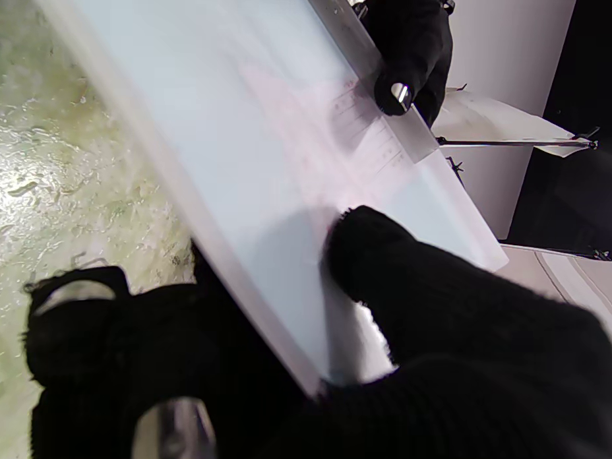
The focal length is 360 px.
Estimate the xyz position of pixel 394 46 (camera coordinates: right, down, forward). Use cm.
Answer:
(5.0, -10.5, 21.2)

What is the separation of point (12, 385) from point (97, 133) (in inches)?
6.66

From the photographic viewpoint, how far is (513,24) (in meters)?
3.60

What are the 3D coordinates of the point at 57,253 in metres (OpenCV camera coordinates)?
(-0.157, 0.015, 0.215)

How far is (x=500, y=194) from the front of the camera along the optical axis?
4.73m

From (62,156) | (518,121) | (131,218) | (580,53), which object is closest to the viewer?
(62,156)

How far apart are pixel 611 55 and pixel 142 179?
4340 millimetres

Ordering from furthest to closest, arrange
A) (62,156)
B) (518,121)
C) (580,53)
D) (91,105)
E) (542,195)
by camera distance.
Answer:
(542,195)
(580,53)
(518,121)
(91,105)
(62,156)

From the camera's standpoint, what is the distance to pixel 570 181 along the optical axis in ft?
13.12

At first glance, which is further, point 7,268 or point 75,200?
point 75,200

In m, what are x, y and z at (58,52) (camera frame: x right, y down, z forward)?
(-0.153, -0.109, 0.210)

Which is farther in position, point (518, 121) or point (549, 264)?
point (518, 121)

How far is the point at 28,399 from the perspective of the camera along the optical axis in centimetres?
19.5

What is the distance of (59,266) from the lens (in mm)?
218

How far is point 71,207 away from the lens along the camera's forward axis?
0.743 feet

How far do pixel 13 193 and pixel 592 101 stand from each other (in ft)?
15.02

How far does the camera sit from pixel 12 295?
184 mm

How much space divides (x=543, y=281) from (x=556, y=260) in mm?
181

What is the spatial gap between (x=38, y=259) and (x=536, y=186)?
5207 millimetres

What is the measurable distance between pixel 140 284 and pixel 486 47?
14.185ft

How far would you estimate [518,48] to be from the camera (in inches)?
147.09

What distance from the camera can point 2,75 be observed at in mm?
174
